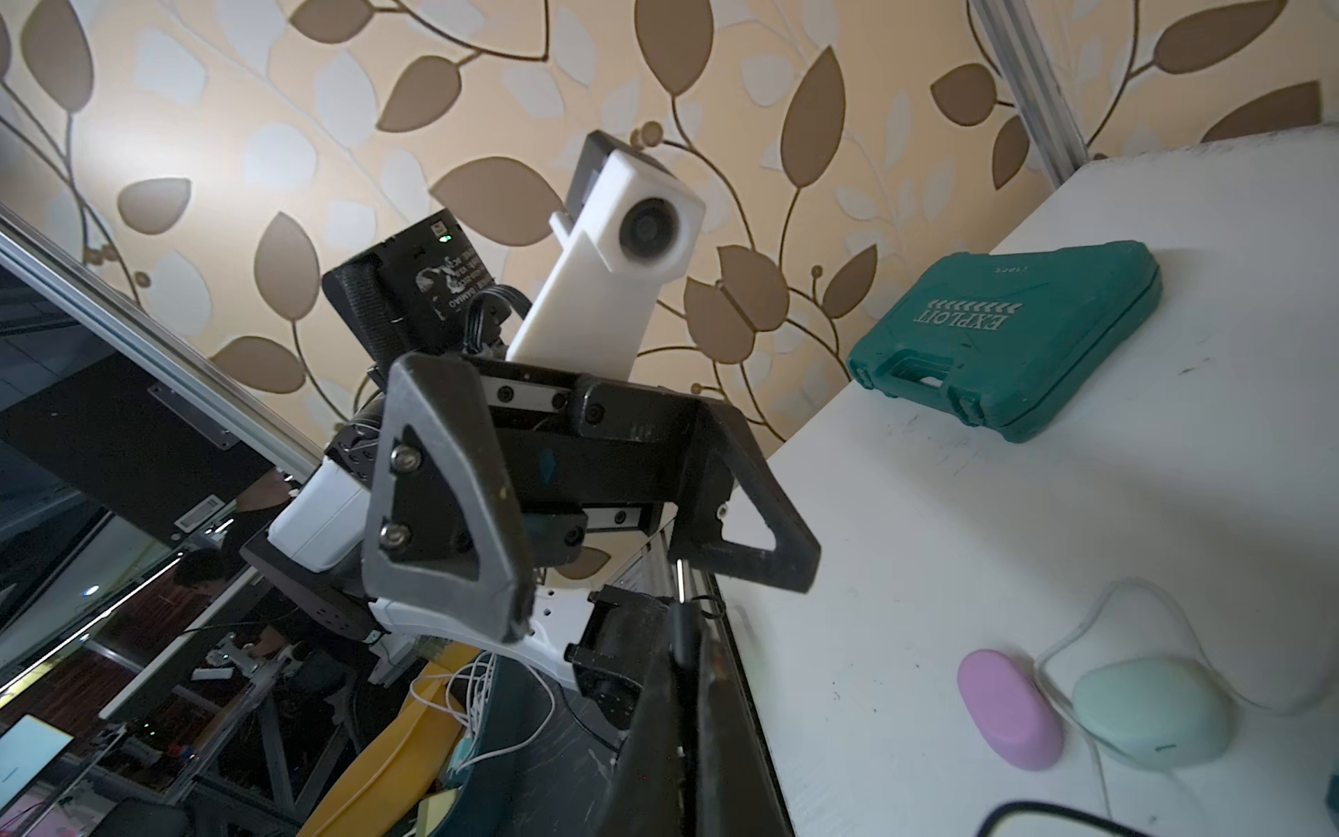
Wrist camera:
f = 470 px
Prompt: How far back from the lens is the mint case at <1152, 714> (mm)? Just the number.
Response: 238

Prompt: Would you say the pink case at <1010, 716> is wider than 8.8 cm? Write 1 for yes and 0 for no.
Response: 0

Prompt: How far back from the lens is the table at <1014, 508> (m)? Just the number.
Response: 0.374

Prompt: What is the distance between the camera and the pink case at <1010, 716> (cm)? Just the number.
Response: 27.3

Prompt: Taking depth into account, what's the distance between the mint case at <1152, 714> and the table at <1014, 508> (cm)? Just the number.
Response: 15.6

